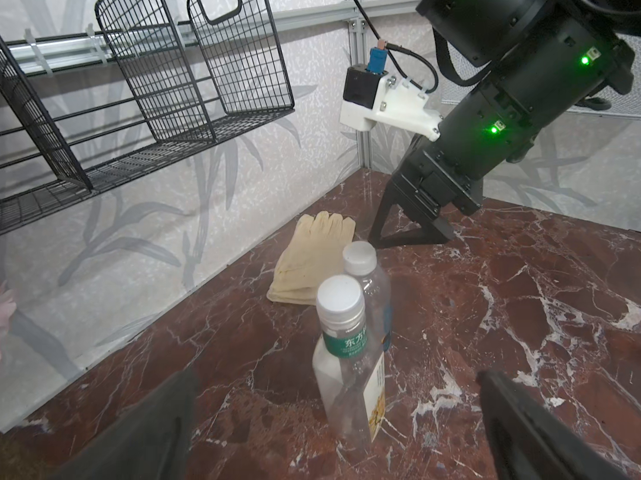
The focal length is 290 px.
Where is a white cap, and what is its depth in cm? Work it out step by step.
Position in the image: (358, 254)
Endpoints: (357, 241), (361, 275)
Size in the image = sqrt((361 - 357)**2 + (275 - 241)**2) = 34 px
Physical size ~ 4.0 cm
Distance from the camera = focal length * physical size / size in the image = 290 * 4.0 / 34 = 34.1 cm
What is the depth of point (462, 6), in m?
0.17
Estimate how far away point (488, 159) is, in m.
0.23
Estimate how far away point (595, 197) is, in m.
0.62
